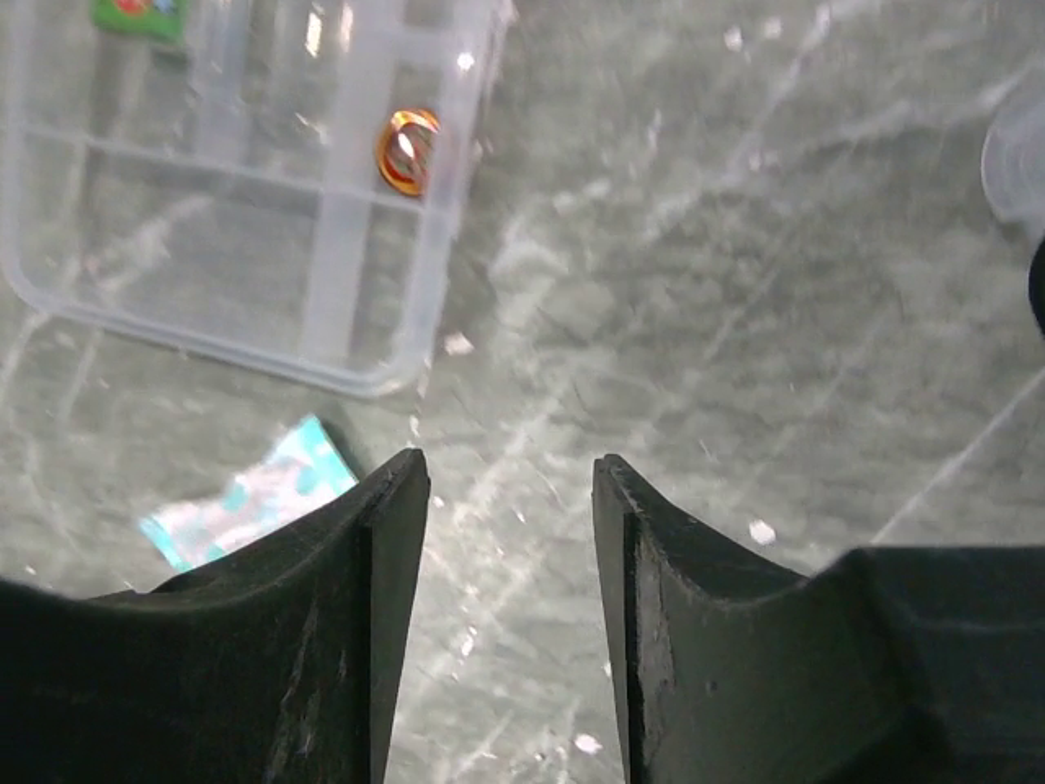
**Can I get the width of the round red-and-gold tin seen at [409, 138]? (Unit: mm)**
about 16 millimeters

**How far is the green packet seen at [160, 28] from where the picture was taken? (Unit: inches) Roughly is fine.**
about 8 inches

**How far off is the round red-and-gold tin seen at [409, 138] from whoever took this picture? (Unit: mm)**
about 203 millimeters

